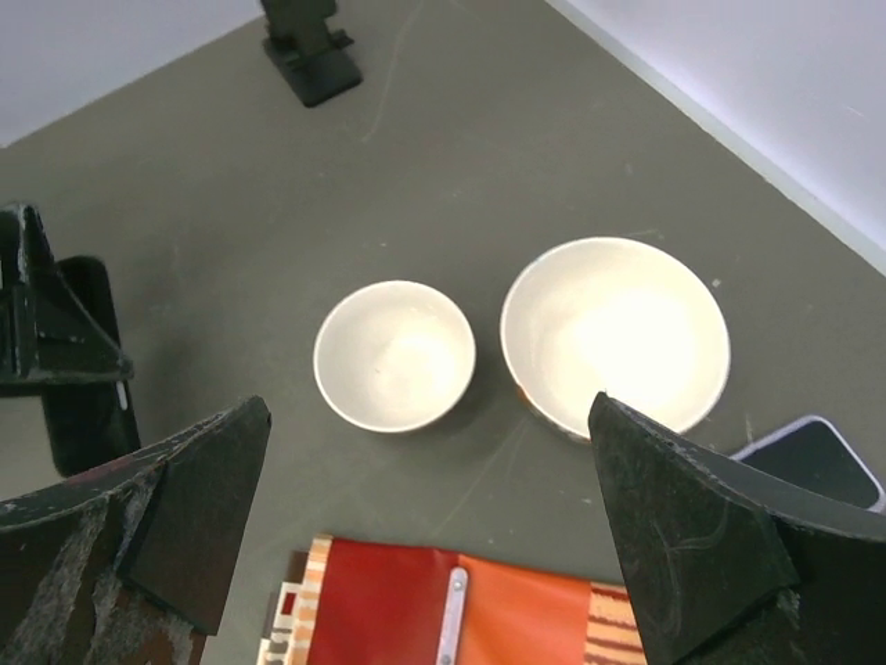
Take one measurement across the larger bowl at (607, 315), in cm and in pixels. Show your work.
Actual size: about 15.5 cm
Opposite edges: (502, 344), (726, 328)
Size in the image = sqrt((726 - 502)^2 + (344 - 328)^2) = 225 px
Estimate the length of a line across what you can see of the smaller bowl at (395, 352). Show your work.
Actual size: about 11.6 cm
Opposite edges: (313, 356), (475, 356)
Size in the image = 475 - 313 = 162 px
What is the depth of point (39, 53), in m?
0.567
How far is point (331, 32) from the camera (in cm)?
53.5
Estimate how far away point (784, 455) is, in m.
0.397
